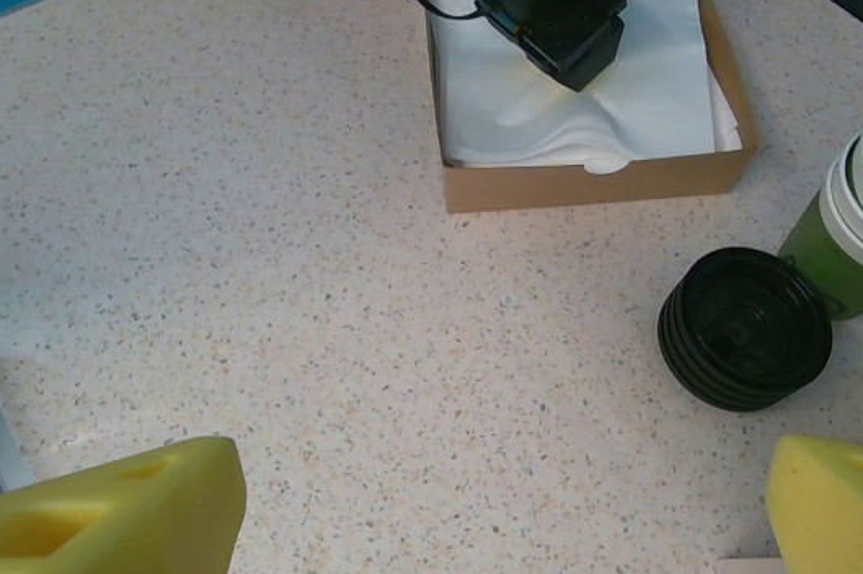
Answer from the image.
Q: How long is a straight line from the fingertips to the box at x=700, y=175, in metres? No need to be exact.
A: 0.38 metres
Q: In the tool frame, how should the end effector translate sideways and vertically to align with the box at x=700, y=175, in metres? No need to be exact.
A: 0.14 metres to the right; 0.09 metres down
